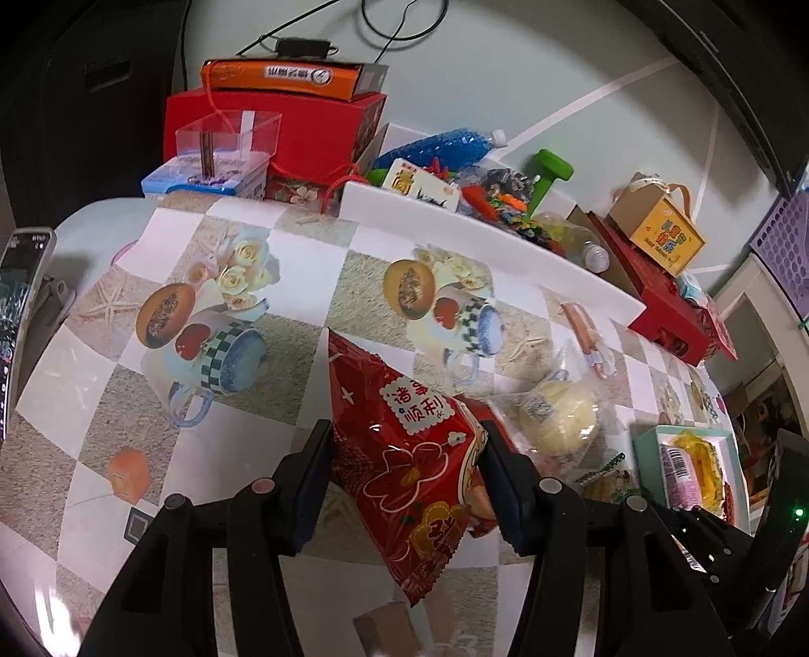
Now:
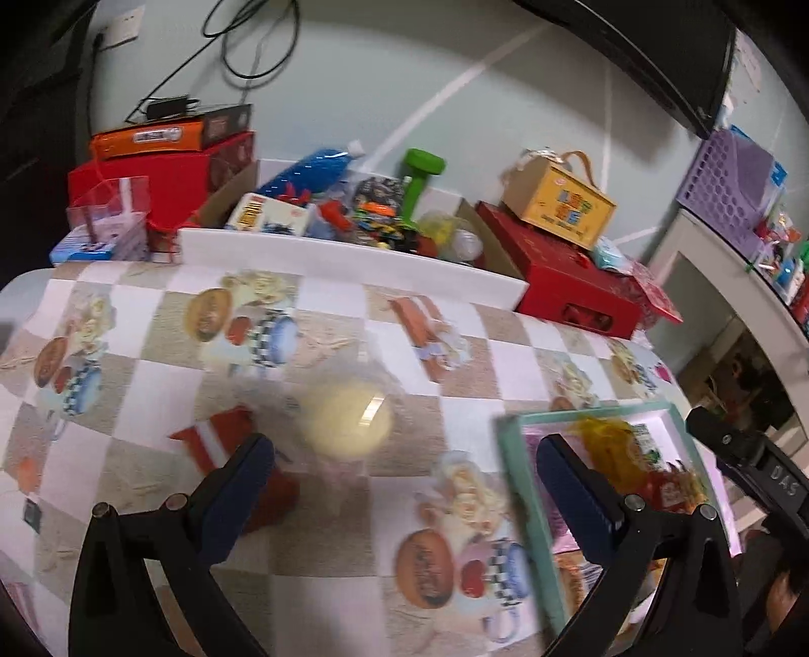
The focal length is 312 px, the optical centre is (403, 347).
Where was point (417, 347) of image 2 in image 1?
[585, 354]
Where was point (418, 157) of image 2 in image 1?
[551, 160]
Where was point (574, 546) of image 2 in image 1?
hidden
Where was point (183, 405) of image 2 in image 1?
hidden
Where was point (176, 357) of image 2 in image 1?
[378, 332]
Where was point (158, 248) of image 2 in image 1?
[274, 196]
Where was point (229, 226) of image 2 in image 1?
[383, 189]
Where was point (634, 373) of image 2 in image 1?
[704, 401]
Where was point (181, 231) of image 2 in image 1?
[345, 184]
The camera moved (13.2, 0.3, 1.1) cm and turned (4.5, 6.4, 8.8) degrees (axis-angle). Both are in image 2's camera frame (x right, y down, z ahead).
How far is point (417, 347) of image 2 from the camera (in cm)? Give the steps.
Same point in image 1: (585, 354)
Lens distortion: too large to triangulate
Depth ≈ 26.8 cm
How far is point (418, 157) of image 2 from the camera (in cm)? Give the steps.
Same point in image 1: (551, 160)
Lens distortion: too large to triangulate
Depth ≈ 46.0 cm
